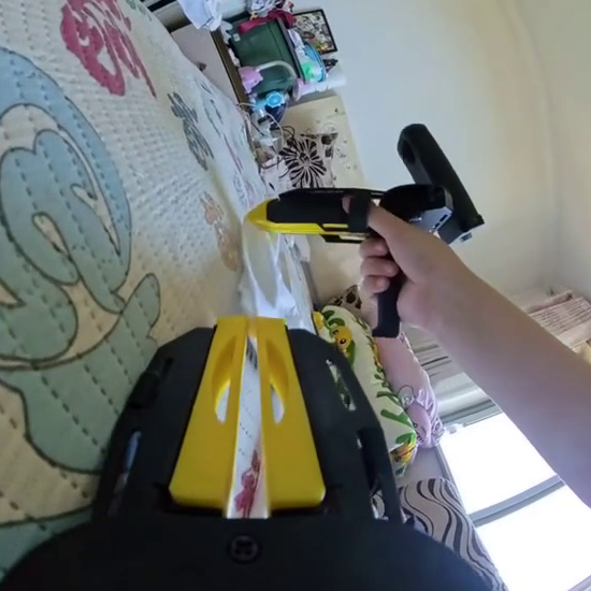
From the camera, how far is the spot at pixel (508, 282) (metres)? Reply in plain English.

3.58 meters, roughly.

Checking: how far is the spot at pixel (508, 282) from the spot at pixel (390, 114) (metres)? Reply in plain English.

2.64 meters

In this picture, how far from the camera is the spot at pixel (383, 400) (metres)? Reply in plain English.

Approximately 2.01 meters.

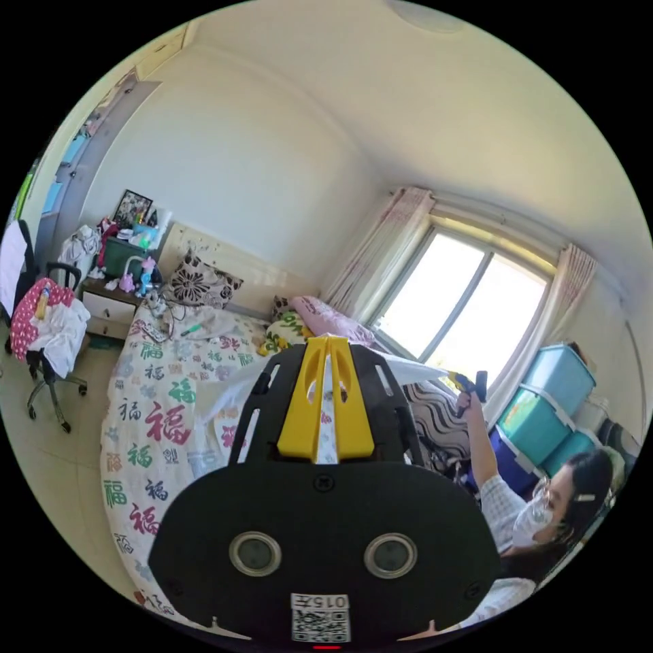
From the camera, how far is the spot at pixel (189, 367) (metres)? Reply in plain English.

1.45 meters, roughly.

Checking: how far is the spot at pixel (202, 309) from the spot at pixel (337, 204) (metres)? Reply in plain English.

2.76 meters

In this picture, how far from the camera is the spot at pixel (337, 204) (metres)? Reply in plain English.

Approximately 2.93 meters.

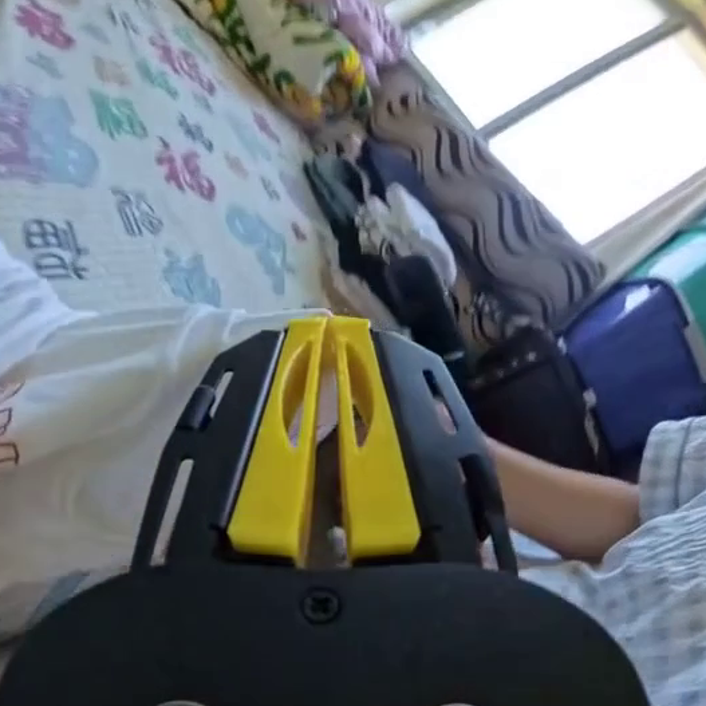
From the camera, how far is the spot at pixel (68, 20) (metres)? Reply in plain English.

0.52 meters, roughly.

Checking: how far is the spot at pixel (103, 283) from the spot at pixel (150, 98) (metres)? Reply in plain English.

0.61 meters

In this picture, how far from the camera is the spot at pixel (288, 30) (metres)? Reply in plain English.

Approximately 1.36 meters.

